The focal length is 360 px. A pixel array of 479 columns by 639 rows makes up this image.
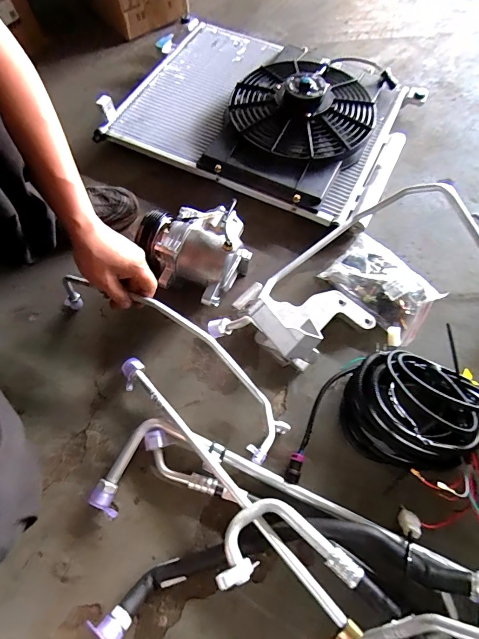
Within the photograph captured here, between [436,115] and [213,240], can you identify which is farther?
[436,115]

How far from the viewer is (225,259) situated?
1.809ft

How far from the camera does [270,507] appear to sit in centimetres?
43.2

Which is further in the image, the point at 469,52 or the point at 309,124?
the point at 469,52

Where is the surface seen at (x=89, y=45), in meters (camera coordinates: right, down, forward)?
(-0.420, -0.767, 1.015)

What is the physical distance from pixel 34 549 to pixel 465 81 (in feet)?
3.890

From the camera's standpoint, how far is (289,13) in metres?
1.020

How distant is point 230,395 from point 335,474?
0.599 ft

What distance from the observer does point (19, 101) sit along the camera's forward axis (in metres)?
0.385

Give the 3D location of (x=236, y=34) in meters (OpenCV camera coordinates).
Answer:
(-0.008, -0.679, 0.865)

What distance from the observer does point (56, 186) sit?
1.399 feet

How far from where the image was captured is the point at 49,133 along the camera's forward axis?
0.413 meters

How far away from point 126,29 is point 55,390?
3.043 feet

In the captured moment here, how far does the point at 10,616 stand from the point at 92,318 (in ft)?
1.300

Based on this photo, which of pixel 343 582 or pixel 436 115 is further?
pixel 436 115

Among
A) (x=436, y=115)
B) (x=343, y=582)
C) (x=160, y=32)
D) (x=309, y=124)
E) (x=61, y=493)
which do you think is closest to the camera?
(x=343, y=582)

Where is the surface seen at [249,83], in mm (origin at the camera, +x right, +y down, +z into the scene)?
(22, -502, 771)

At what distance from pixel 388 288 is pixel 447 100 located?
0.544m

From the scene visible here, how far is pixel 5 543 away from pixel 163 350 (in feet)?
1.041

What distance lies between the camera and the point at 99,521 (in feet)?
1.555

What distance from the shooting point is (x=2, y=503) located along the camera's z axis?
276 mm

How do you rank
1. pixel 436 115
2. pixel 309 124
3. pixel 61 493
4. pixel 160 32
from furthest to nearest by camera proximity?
pixel 160 32 > pixel 436 115 > pixel 309 124 > pixel 61 493

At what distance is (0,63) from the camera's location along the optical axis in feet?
1.208
